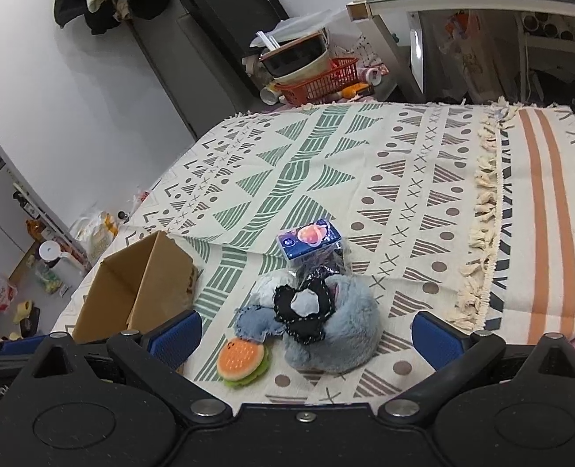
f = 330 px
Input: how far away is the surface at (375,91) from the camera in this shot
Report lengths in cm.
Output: Roughly 71.6cm
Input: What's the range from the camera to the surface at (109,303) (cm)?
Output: Roughly 47.9cm
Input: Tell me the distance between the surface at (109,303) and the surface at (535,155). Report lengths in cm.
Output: Roughly 69.3cm
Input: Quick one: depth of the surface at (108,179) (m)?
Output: Roughly 1.472m
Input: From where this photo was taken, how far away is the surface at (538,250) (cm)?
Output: Roughly 28.4cm
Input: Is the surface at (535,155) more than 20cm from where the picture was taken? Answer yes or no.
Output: Yes
